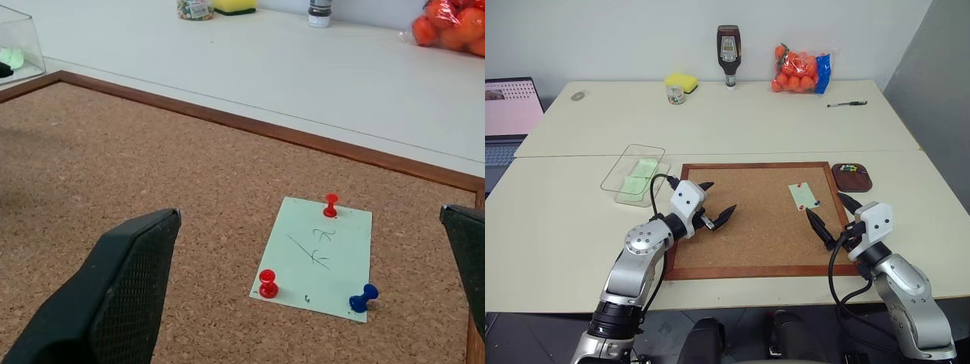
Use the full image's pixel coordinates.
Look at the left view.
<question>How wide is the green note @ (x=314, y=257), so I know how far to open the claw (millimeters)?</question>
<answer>about 51mm</answer>
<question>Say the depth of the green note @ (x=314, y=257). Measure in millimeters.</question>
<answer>about 187mm</answer>
